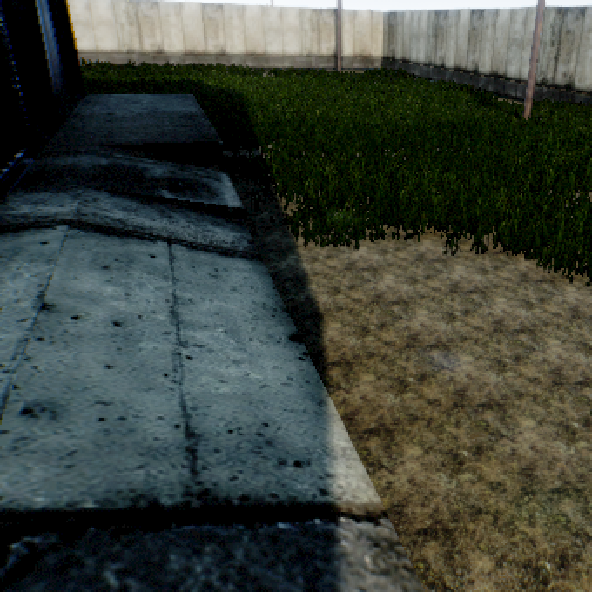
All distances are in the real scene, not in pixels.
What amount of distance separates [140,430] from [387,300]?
3.32m

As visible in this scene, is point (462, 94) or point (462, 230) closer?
point (462, 230)

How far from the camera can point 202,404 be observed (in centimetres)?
421

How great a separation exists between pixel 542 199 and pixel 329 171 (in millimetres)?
3763

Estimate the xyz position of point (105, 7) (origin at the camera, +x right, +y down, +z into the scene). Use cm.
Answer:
(-1071, -1670, 3384)

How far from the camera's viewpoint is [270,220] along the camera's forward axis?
8721mm

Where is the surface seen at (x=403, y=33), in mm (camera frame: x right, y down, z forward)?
(6868, -16707, 34245)

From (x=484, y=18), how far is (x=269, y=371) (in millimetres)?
26301

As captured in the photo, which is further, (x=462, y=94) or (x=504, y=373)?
(x=462, y=94)

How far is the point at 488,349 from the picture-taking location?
17.3 feet

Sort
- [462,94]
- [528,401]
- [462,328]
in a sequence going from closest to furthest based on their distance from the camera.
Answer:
[528,401] < [462,328] < [462,94]

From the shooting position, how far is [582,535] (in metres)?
3.28

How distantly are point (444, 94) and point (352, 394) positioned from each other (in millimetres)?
20685

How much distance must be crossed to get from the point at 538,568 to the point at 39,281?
465 centimetres

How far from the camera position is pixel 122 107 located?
15.5m

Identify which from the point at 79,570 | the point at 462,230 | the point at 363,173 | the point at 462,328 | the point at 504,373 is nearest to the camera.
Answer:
the point at 79,570

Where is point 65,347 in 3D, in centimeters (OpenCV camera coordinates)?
(-166, 37, 447)

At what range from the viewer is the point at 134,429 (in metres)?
3.80

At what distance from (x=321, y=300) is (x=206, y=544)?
3599 mm

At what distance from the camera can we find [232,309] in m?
5.84

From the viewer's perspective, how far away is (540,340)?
535 centimetres

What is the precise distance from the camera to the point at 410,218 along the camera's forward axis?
8273 mm

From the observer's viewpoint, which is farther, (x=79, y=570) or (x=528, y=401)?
(x=528, y=401)
